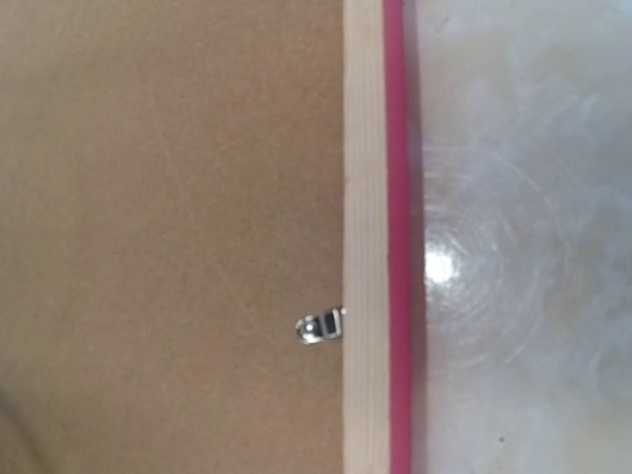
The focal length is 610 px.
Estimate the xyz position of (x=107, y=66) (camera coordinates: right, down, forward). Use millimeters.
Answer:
(-97, -80, 271)

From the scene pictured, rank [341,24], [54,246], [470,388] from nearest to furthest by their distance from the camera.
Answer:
[470,388]
[341,24]
[54,246]

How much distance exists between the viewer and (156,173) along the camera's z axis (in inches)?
9.58

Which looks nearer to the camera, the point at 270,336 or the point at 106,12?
the point at 270,336

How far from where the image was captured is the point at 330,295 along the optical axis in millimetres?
201

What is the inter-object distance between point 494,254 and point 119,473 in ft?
0.547

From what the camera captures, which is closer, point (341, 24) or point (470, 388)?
point (470, 388)

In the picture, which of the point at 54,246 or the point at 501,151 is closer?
the point at 501,151

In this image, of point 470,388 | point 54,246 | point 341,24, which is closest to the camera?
point 470,388

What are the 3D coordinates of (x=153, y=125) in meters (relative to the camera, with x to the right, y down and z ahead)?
(-0.068, -0.047, 0.250)

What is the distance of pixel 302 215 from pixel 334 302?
0.107 feet

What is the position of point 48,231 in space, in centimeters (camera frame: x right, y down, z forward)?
(-12.5, -0.3, 27.0)

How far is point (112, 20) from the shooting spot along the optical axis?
27.6cm

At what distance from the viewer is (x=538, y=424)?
0.540ft

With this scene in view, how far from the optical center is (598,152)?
0.558 ft

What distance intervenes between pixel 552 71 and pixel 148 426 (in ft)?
0.631

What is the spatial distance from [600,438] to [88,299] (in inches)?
7.97

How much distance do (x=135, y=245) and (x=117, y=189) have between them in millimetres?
28

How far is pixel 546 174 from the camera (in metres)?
0.176

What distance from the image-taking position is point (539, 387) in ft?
0.547

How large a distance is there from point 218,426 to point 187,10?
0.570 ft

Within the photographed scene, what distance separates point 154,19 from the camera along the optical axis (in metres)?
0.262

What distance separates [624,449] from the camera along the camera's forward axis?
0.502 ft
